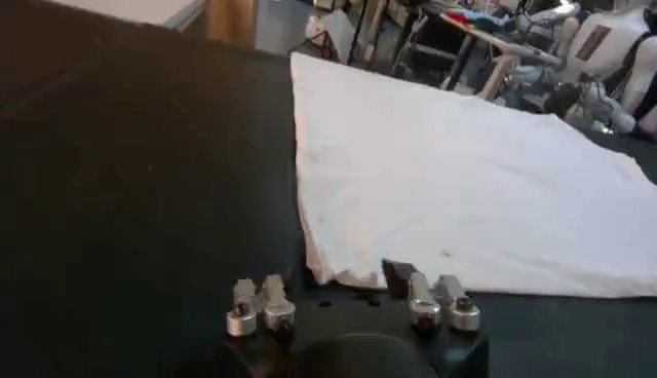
### How much more remote from the camera is the spot at pixel x=473, y=89 than the spot at pixel x=617, y=32?
1.210 meters

### How much more remote from the camera is the spot at pixel x=319, y=164 than the spot at pixel x=22, y=285?
0.162 meters

### How much more remote from the camera is the spot at pixel x=503, y=67 than the spot at pixel x=254, y=37?
0.729 meters

### Find the depth of the spot at pixel x=151, y=167.
0.284 meters

### how far apart the spot at pixel x=22, y=285 and the spot at pixel x=151, y=167
0.124 meters

### How far from the spot at pixel x=503, y=67 is the spot at pixel x=319, y=164?
1.762 meters

